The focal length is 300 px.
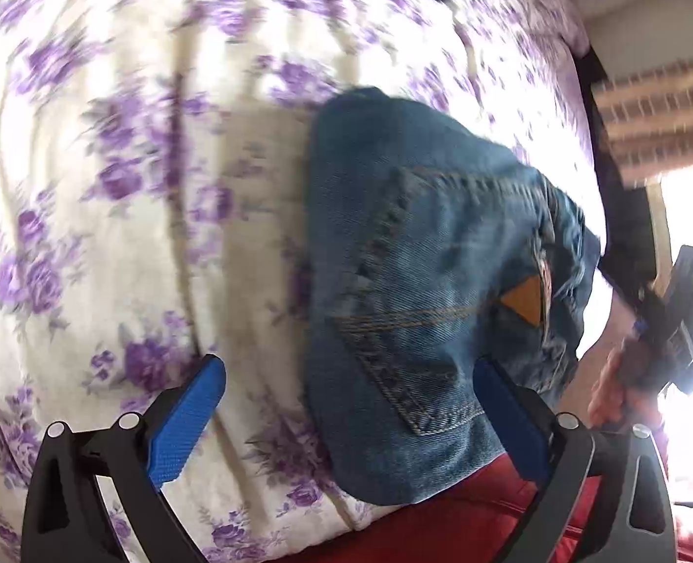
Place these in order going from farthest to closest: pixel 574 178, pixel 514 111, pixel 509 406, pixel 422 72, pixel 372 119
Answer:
1. pixel 574 178
2. pixel 514 111
3. pixel 422 72
4. pixel 372 119
5. pixel 509 406

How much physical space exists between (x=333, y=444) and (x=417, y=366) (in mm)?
48

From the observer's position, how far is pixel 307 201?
0.393ft

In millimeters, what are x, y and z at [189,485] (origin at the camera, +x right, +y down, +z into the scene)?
(-67, 88, 94)

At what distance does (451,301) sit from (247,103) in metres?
0.125

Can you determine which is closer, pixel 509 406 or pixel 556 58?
pixel 509 406

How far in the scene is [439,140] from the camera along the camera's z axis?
11.2 cm

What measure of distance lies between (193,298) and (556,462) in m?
0.129

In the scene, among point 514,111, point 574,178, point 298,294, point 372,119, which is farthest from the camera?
point 574,178

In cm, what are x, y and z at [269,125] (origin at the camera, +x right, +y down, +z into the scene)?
(-3.6, -7.2, 12.3)

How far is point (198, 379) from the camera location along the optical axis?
89 mm

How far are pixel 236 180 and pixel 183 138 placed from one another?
31mm

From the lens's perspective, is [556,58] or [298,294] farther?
[556,58]

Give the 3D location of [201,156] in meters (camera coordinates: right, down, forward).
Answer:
(-0.059, -0.050, 0.105)

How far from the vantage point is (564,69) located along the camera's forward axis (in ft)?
1.574

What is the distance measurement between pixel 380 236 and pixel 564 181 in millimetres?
457

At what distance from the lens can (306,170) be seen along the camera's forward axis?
0.431 ft

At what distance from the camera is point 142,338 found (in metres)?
0.094

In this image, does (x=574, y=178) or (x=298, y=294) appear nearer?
(x=298, y=294)

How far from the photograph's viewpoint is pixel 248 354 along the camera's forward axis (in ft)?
0.371

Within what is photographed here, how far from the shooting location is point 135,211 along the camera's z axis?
0.307ft

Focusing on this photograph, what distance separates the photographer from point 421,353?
108mm

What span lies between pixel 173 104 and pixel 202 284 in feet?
0.268
